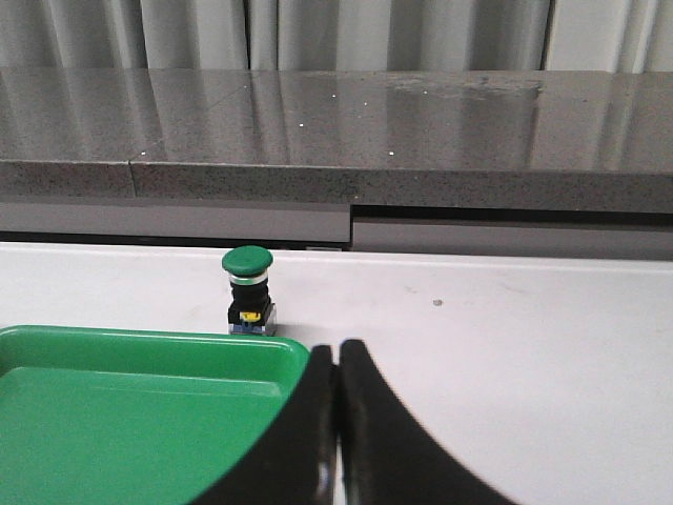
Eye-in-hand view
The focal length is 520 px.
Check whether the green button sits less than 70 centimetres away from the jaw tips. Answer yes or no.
Yes.
